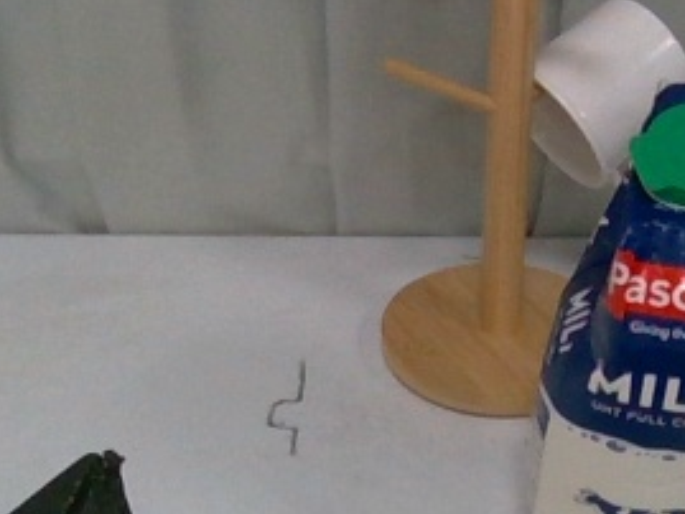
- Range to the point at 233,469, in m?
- 0.476 meters
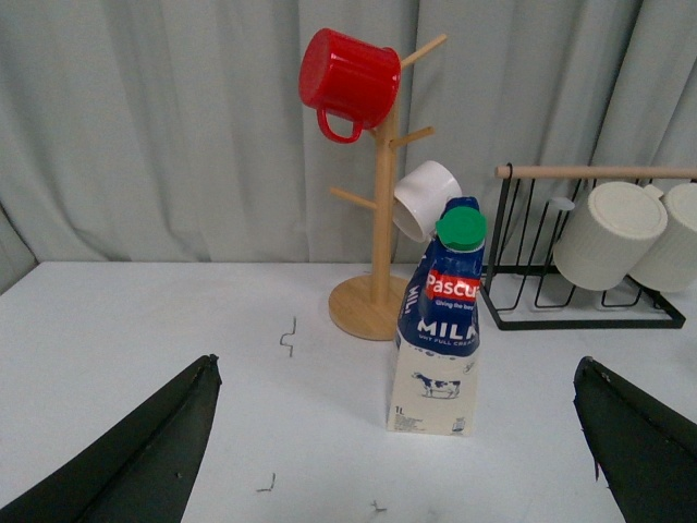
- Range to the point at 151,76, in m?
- 0.484 meters
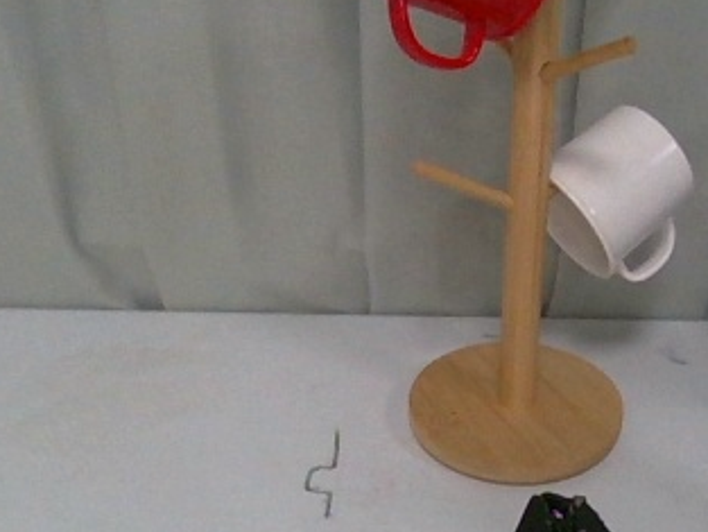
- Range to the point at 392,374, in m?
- 0.575 meters
